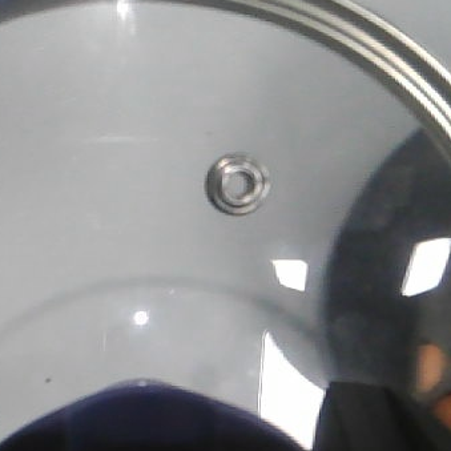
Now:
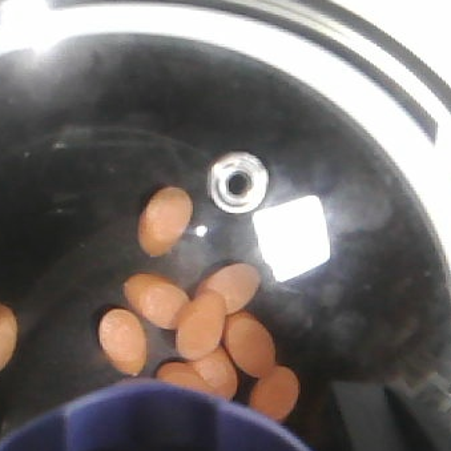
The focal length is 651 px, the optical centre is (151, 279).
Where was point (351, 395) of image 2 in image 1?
on the gripper
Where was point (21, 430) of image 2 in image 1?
on the gripper
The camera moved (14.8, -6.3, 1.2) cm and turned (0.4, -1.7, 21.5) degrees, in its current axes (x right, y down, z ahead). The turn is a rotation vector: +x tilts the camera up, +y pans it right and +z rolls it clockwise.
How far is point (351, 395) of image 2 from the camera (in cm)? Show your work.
Match in image 1: it moves with the camera, so can't triangulate
Depth ≈ 10.1 cm
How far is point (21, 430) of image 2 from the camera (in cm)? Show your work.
Match in image 1: it moves with the camera, so can't triangulate
Depth ≈ 9.1 cm
